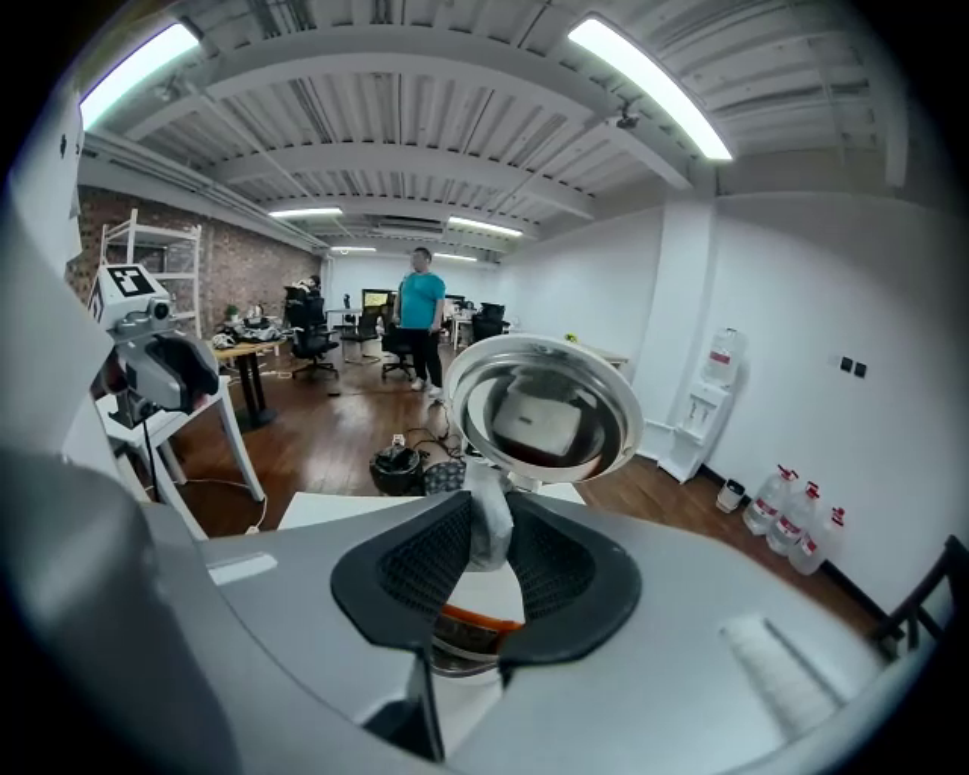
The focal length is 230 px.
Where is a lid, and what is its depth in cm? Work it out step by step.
Position in the image: (539, 404)
Endpoints: (444, 387), (642, 431)
Span in pixels = √((642 - 444)² + (431 - 387)²) = 203 px
True span ≈ 12.2 cm
Depth = focal length × true span / span in pixels = 230 × 12.2 / 203 = 13.8 cm
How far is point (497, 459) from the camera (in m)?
0.180
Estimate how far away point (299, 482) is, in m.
1.201
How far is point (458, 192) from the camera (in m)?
3.363
